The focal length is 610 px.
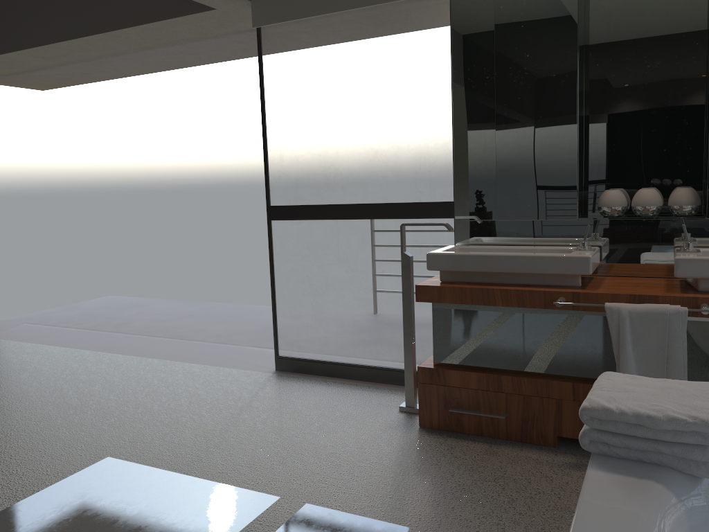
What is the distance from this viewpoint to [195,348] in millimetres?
4716

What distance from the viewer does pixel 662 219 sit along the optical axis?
9.30 ft

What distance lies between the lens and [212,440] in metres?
2.95

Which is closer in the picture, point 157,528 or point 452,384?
point 157,528

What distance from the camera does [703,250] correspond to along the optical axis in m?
2.67

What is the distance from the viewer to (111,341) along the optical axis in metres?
5.02

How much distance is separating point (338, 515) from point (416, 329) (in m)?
6.87

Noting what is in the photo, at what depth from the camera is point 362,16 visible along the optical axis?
9295mm

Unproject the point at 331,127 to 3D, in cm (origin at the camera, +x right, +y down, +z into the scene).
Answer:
(-24, -139, 647)

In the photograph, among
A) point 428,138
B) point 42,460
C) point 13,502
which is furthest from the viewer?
point 428,138

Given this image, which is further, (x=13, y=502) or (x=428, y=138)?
(x=428, y=138)

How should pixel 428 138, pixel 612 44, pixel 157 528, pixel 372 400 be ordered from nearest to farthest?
1. pixel 157 528
2. pixel 612 44
3. pixel 372 400
4. pixel 428 138

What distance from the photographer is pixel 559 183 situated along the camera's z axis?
118 inches

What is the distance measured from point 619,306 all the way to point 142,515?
2009 millimetres

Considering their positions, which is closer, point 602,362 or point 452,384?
point 602,362

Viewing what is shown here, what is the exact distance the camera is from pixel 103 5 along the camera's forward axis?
4254mm

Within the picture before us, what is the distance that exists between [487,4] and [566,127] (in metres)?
0.74

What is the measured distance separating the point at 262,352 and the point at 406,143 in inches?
105

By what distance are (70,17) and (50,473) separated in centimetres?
327

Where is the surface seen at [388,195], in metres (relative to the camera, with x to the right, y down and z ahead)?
(0.34, -0.64, 6.14)

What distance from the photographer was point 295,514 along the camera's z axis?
2254mm

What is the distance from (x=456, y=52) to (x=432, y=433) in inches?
75.7

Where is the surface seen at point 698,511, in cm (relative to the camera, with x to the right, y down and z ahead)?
(76, 56, 136)
